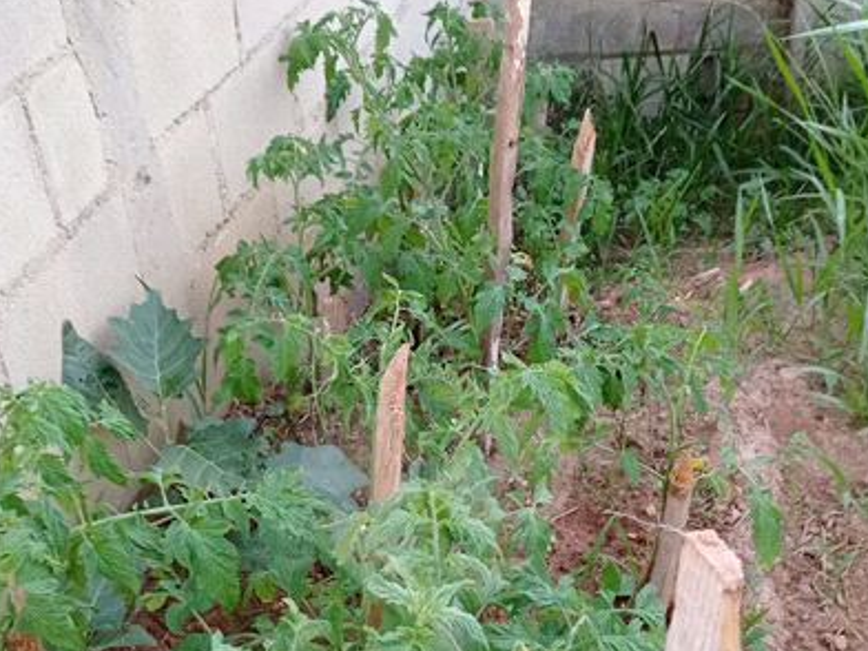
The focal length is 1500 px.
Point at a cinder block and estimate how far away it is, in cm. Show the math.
Pixel: (71, 295)
Edges: (9, 375), (129, 220)
Size in pixels = √((129 − 9)² + (375 − 220)²) = 196 px
Real size ≈ 28.2 cm
Distance = focal length × real size ÷ size in pixels = 1500 × 28.2 ÷ 196 = 215.8 cm
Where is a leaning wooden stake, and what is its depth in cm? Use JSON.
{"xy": [510, 114], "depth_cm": 280.7}
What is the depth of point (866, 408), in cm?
319.0
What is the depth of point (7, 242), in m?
1.986
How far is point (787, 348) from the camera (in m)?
3.458
